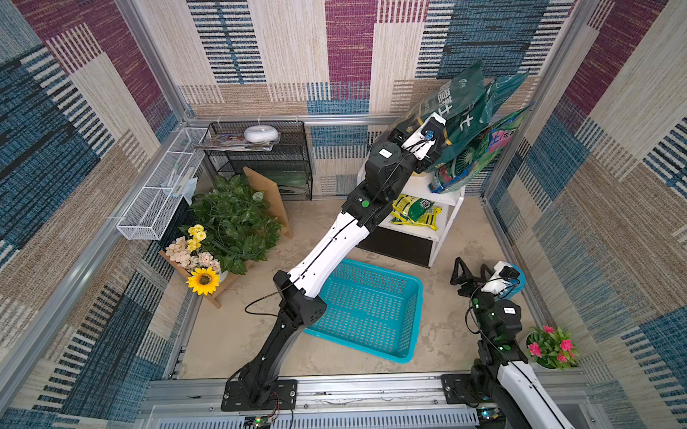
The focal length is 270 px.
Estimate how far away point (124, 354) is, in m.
0.69
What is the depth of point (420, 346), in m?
0.83
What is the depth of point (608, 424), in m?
0.71
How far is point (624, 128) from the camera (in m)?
0.64
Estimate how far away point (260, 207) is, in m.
0.90
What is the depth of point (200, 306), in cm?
92.4
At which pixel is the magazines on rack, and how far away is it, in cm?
(233, 141), 92.7 cm
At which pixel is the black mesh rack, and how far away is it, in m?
(288, 164), 1.129 m
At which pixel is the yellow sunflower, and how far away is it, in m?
(203, 281), 0.717 m
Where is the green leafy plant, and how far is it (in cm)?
(229, 213), 83.8 cm
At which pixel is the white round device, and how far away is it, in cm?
(260, 133), 87.8 cm
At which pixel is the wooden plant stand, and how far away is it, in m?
(215, 297), 0.864 m
